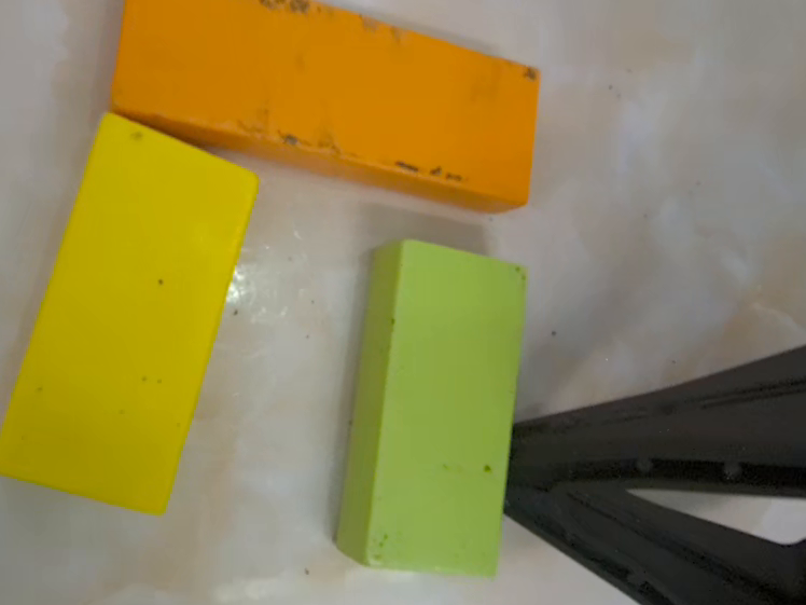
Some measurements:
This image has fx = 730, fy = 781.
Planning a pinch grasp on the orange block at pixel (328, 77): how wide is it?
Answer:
About 3.0 cm
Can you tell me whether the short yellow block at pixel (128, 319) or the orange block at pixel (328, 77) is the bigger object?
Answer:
The orange block
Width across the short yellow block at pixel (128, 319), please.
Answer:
About 2.9 cm
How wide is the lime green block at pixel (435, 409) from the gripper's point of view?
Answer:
About 3.3 cm
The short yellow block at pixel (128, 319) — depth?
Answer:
About 12.5 cm
